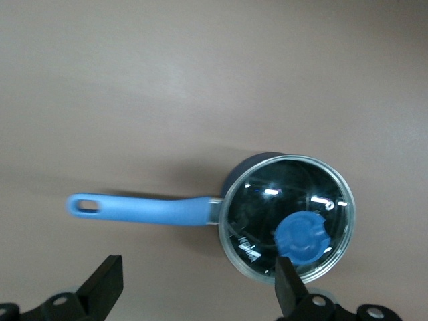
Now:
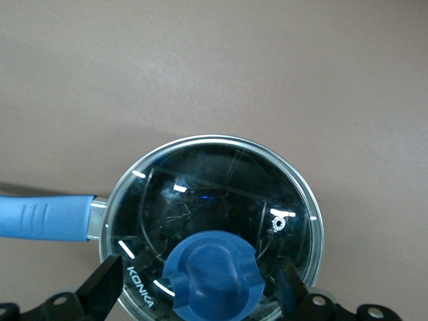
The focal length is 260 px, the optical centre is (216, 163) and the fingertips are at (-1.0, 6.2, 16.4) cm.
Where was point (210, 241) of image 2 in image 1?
[298, 217]
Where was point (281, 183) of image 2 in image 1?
[323, 181]
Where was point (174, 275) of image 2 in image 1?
[280, 238]
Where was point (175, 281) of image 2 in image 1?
[280, 240]
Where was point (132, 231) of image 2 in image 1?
[235, 218]
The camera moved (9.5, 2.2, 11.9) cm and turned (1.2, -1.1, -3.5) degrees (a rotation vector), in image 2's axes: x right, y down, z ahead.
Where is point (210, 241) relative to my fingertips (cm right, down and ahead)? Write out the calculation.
In image 1: (298, 217)
Lens distortion: small
Without the rotation = (298, 217) rotated by (-1.2, 1.1, 3.5) degrees = (300, 228)
Shift in x = 300 - 210 = 90 px
Pixels from centre = 300 - 216 = 84 px
Depth = (focal length × move right - pixels from centre × move ahead) / shift = (260 × 9.5 - 84 × 11.9) / 90 = (2470 - 999.6) / 90 = 1470.4 / 90 = 16.3 cm
Right of the camera = (x - centre x) × depth / focal length = (210 - 216) × 16.3 / 260 = -0.4 cm
Down from the camera = (y - centre y) × depth / focal length = (241 - 163) × 16.3 / 260 = 4.9 cm
Offset = (right, down, depth) - fingertips = (-0.4, 4.9, 16.3) - (-1.0, 6.2, 16.4) = (0.6, -1.3, -0.1) cm
Between the fingers? maybe
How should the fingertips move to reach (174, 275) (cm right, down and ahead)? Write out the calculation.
In image 1: (280, 238)
Lens distortion: small
Without the rotation = (280, 238) rotated by (-1.2, 1.1, 3.5) degrees = (281, 248)
Shift in x = 281 - 174 = 107 px
Pixels from centre = 281 - 216 = 65 px
Depth = (focal length × move right - pixels from centre × move ahead) / shift = (260 × 9.5 - 65 × 11.9) / 107 = (2470 - 773.5) / 107 = 1696.5 / 107 = 15.9 cm
Right of the camera = (x - centre x) × depth / focal length = (174 - 216) × 15.9 / 260 = -2.6 cm
Down from the camera = (y - centre y) × depth / focal length = (275 - 163) × 15.9 / 260 = 6.8 cm
Offset = (right, down, depth) - fingertips = (-2.6, 6.8, 15.9) - (-1.0, 6.2, 16.4) = (-1.6, 0.6, -0.5) cm
Between the fingers? yes
